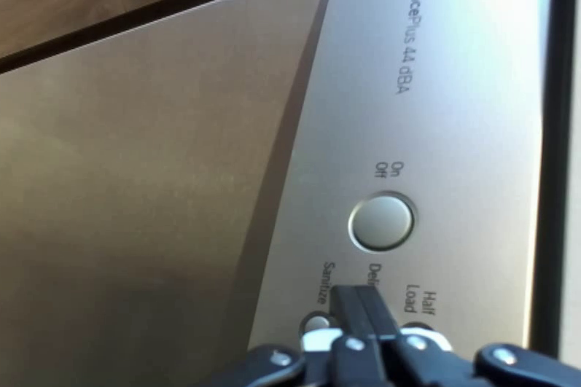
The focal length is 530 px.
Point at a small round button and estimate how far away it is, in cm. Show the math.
Location: (382, 221)
Opposite edges: (351, 223), (412, 223)
Apparent span = 412 - 351 = 61 px
Real span ≈ 2.3 cm
Depth = focal length × real span / apparent span = 530 × 2.3 / 61 = 20.0 cm
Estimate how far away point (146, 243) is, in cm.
27.5
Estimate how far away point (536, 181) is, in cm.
17.1
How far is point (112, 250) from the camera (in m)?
0.287
